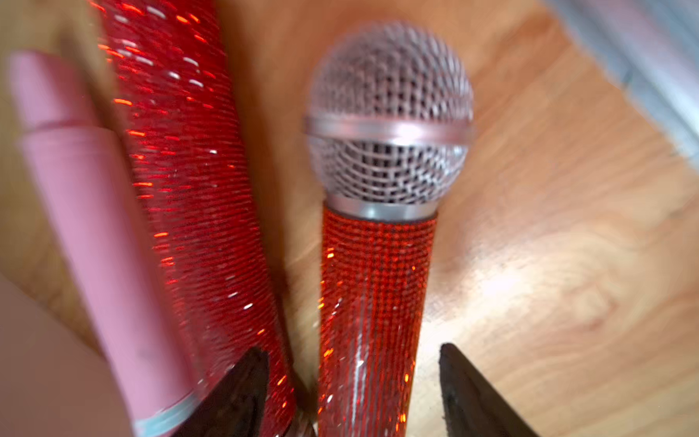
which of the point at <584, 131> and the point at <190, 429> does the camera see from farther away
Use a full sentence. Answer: Of the point at <584, 131> and the point at <190, 429>, the one farther from the camera is the point at <584, 131>.
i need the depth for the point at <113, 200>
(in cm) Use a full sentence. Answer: The point at <113, 200> appears at a camera distance of 12.5 cm.
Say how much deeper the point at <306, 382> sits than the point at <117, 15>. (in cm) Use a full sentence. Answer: The depth gap between the point at <117, 15> and the farther point at <306, 382> is 6.3 cm.
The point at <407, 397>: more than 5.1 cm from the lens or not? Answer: yep
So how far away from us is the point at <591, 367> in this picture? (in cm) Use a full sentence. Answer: The z-distance from the camera to the point at <591, 367> is 11.1 cm.
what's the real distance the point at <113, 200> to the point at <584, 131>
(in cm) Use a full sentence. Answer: The segment joining the point at <113, 200> and the point at <584, 131> has a length of 19.9 cm.
